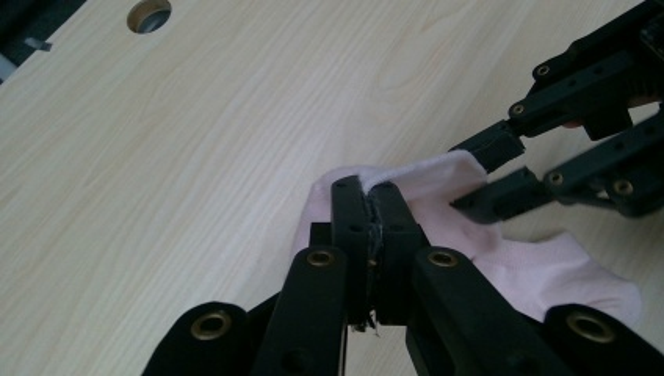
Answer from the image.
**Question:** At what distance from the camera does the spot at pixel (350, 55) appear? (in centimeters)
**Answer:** The spot at pixel (350, 55) appears at a camera distance of 30.1 centimeters.

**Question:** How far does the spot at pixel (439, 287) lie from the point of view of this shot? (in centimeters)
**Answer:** The spot at pixel (439, 287) is at a depth of 6.5 centimeters.

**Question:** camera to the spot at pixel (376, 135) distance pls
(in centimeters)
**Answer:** Measured from the camera, the spot at pixel (376, 135) is 27.1 centimeters away.

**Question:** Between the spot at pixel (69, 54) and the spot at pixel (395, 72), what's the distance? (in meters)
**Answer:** Taking depth into account, the spot at pixel (69, 54) and the spot at pixel (395, 72) are 0.334 meters apart.

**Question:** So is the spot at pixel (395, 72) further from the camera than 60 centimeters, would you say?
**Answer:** No

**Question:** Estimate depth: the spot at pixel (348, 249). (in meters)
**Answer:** The spot at pixel (348, 249) lies at roughly 0.080 meters from the camera.

